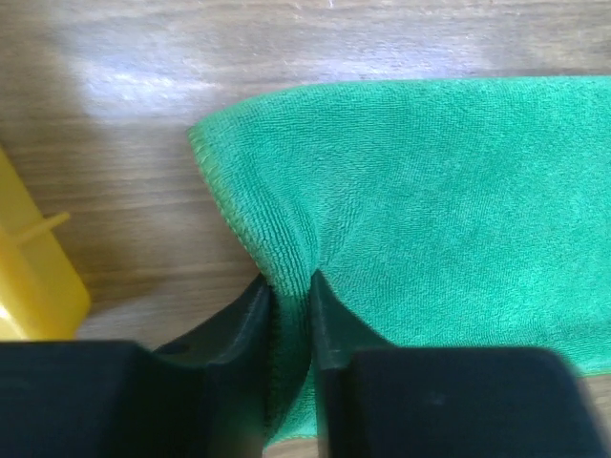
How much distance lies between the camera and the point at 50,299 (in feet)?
0.32

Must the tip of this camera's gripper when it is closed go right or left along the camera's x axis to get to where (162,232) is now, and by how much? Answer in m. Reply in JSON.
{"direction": "left", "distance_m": 0.048}

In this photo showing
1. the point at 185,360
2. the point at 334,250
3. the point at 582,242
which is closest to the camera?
the point at 185,360

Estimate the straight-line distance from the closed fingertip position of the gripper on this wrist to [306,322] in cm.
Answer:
2.4

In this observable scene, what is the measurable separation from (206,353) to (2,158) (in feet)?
0.34

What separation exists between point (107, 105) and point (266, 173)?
0.06m

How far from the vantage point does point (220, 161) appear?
0.398 feet

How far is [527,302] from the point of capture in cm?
16.6

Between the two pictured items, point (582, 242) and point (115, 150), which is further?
point (582, 242)

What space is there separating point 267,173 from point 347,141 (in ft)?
0.11

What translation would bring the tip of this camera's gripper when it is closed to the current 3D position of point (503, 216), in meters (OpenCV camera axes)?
(0.089, -0.026, 0.007)

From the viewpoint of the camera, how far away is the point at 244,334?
0.09 meters

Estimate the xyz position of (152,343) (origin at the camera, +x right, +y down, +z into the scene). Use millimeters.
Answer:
(-62, 44, 148)

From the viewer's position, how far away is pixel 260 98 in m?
0.13

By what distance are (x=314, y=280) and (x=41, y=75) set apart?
11.1cm

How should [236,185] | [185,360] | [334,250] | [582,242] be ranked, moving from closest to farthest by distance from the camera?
[185,360] → [236,185] → [334,250] → [582,242]

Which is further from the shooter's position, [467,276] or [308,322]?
[467,276]

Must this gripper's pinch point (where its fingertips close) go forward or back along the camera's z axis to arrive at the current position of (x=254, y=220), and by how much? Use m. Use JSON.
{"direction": "back", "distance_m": 0.028}

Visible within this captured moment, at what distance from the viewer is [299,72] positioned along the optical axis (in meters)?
0.14

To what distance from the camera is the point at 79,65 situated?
0.395ft

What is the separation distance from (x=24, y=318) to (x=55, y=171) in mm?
66

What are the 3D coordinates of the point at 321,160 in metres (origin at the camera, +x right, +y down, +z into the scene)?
(0.005, -0.027, 0.137)

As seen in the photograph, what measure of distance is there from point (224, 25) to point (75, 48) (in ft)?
0.16

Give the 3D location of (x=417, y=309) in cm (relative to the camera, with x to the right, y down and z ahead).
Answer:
(4.5, 3.1, 15.5)

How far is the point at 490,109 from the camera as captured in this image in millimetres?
143

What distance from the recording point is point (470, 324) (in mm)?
161

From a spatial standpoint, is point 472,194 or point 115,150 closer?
point 115,150
